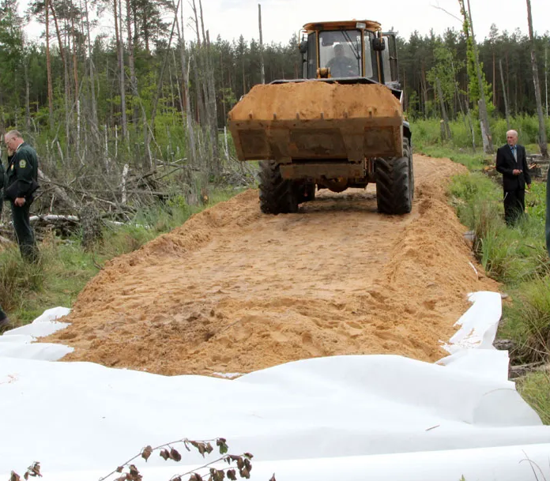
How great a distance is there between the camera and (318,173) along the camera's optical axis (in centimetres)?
894

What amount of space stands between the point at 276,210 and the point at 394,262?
12.9ft

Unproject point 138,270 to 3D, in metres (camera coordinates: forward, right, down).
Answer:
(6.97, -1.44, 0.32)

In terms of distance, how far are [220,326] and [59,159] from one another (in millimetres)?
11283

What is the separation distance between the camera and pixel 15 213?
7492 millimetres

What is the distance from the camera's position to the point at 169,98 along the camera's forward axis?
31609mm

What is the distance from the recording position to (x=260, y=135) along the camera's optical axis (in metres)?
8.38

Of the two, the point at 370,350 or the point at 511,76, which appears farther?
the point at 511,76

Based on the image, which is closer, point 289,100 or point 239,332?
point 239,332

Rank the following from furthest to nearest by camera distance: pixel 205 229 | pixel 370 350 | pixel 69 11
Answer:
pixel 69 11 → pixel 205 229 → pixel 370 350

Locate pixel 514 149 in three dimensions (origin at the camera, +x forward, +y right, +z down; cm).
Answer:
(1017, 370, -140)

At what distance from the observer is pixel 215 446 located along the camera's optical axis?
286cm

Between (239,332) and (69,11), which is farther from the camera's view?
(69,11)

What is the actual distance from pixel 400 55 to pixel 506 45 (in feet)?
31.5

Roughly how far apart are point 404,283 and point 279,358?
2.15 metres

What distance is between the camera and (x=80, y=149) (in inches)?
574

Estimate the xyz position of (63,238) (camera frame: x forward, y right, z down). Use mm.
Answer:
(10500, -3362, -25)

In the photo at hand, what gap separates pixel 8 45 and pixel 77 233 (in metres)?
34.4

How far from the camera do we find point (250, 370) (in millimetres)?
3895

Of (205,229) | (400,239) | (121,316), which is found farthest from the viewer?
(205,229)

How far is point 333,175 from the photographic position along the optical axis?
893 centimetres

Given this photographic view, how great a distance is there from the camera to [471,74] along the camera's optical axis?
2906 centimetres

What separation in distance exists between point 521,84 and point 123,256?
60351 mm
